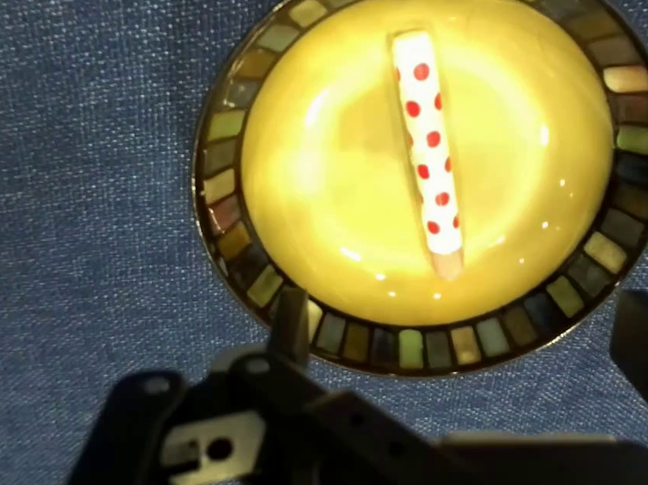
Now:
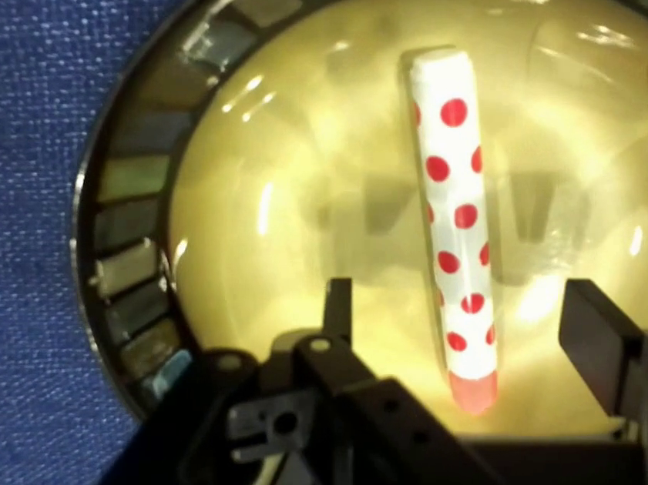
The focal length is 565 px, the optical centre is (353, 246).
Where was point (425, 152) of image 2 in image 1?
[404, 98]
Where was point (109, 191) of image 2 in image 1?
[212, 135]
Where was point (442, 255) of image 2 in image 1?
[420, 167]
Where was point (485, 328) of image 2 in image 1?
[452, 216]
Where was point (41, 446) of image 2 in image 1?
[132, 346]
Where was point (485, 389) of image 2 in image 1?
[455, 260]
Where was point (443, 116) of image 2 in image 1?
[414, 74]
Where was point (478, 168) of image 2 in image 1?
[439, 106]
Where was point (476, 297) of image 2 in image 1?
[444, 194]
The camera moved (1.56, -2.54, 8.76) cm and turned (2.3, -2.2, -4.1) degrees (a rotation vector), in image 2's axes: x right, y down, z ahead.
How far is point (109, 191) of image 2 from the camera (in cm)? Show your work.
In image 1: (212, 135)
Lens distortion: small
Corrected for the turn = (212, 135) rotated by (-2.3, 2.2, 4.1) degrees = (243, 150)
Parallax in x = 243 - 109 = 134 px
Pixels from centre = 243 - 353 = -110 px
Depth = (focal length · move right - pixels from centre · move ahead) / parallax = (565 · 1.56 - (-110) · 8.76) / 134 = (881.4 - (-963.6)) / 134 = 1845 / 134 = 13.8 cm
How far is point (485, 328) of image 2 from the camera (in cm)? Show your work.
In image 1: (452, 216)
Lens distortion: small
Corrected for the turn = (452, 216) rotated by (-2.3, 2.2, 4.1) degrees = (475, 247)
Parallax in y = 247 - 328 = -81 px
Pixels from centre = 247 - 246 = 1 px
Depth = (focal length · move down - pixels from centre · move ahead) / parallax = (565 · (-2.54) - 1 · 8.76) / (-81) = (-1435.1 - 8.76) / (-81) = -1443.86 / (-81) = 17.8 cm
